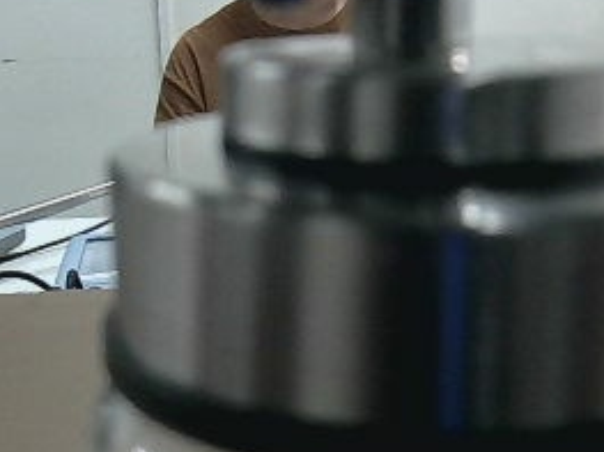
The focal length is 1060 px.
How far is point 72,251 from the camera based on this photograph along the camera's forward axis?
1.05 meters

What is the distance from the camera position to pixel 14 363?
540mm

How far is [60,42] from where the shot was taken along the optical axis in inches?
96.84

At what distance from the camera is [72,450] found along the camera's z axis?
1.429ft

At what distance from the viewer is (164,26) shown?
2476 mm
